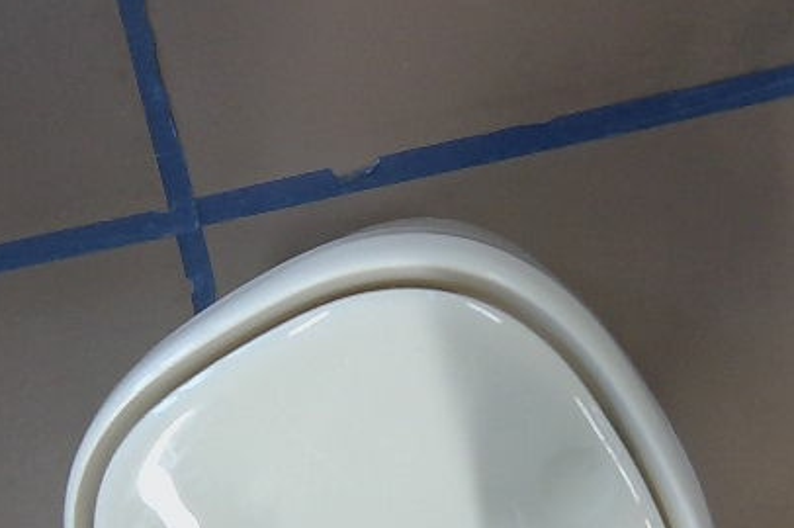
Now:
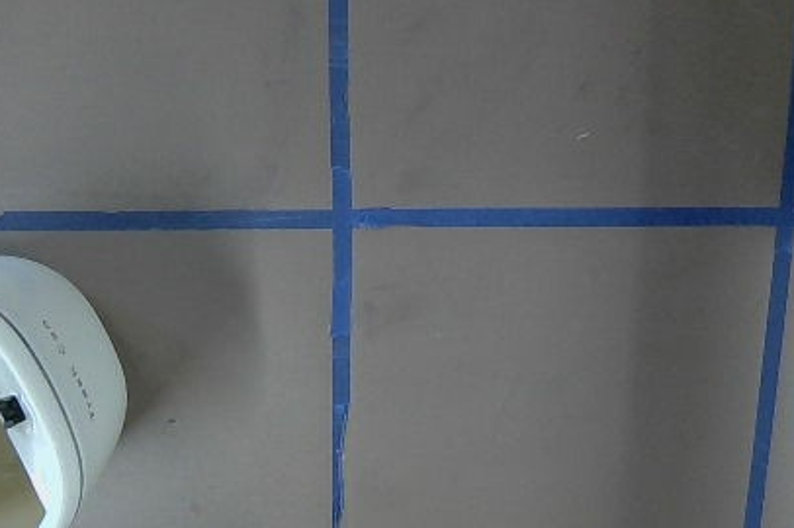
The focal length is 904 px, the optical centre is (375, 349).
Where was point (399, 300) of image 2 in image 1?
out of view
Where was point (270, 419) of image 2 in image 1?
out of view
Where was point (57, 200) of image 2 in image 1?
[456, 122]
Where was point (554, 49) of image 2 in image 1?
out of view
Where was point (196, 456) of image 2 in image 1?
[716, 484]
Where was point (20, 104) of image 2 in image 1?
out of view
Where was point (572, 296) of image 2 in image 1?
out of view
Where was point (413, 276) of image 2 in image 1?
out of view
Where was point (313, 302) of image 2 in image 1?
out of view
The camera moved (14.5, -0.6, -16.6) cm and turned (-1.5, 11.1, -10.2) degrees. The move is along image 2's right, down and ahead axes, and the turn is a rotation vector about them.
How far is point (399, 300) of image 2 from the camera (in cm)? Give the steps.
In image 1: out of view, so can't triangulate
Estimated depth ≈ 48.3 cm
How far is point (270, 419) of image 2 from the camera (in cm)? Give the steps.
In image 1: out of view, so can't triangulate
Estimated depth ≈ 49.5 cm
